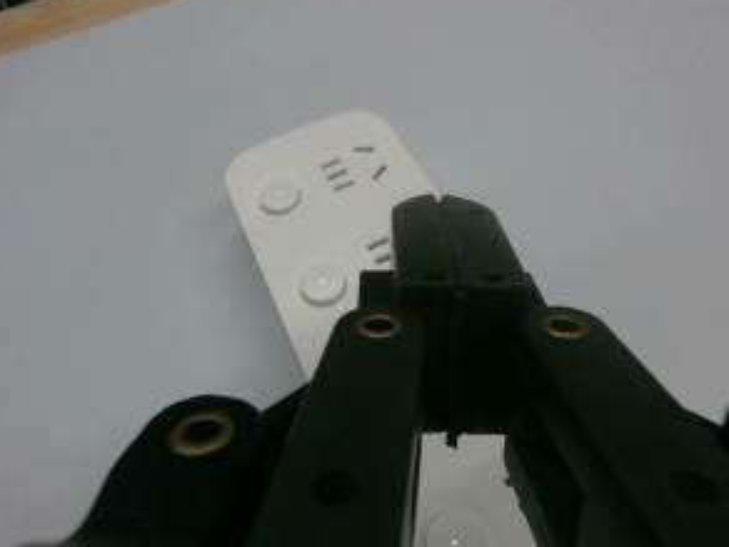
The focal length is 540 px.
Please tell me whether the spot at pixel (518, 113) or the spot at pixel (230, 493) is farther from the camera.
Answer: spot at pixel (518, 113)
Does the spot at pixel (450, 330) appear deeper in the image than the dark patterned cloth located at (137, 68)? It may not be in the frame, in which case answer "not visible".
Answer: not visible
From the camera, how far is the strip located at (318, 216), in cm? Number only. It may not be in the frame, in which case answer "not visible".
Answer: 19.0
